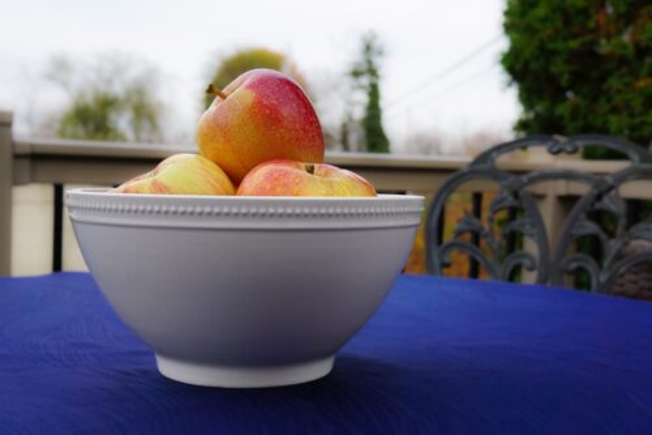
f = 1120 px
Operator: Is the red and yellow apple at (303, 180) at less than 50cm from the camera? True or false?
Robot: false
Operator: How far back from the lens is the white ceramic bowl? (in cm) Answer in a sentence.
Robot: From the lens, the white ceramic bowl is about 67.7cm away.
Operator: How far is the bowl foot base from me, looking through this camera? (in cm) Answer in a sentence.
Robot: The distance from the camera to the bowl foot base is 72.5cm.
Operator: Calculate the distance from the bowl foot base at (243, 372) to the white ceramic bowl at (244, 276). (in cm) Answer in a sentence.
Robot: As the crow flies, the bowl foot base at (243, 372) to the white ceramic bowl at (244, 276) is 8.0cm.
Operator: How far off is the bowl rim at (243, 212) from the red and yellow apple at (303, 180)? (in cm) Answer in a sentence.
Robot: Measured in 3D, the distance from the red and yellow apple at (303, 180) to the bowl rim at (243, 212) is 6.8cm.
Operator: Using depth, how far is the spot at (271, 106) from the spot at (167, 180)? (in cm) Answer in a sentence.
Robot: Taking depth into account, the spot at (271, 106) and the spot at (167, 180) are 9.3cm apart.
Operator: Let me know the depth of the bowl rim at (243, 212). (in cm) Answer in a sentence.
Robot: The bowl rim at (243, 212) is at a depth of 66.6cm.
Operator: How far is it from the spot at (322, 213) over to the spot at (343, 214)? (in cm) Answer in a sentence.
Robot: A straight line from the spot at (322, 213) to the spot at (343, 214) would be 1.5cm long.
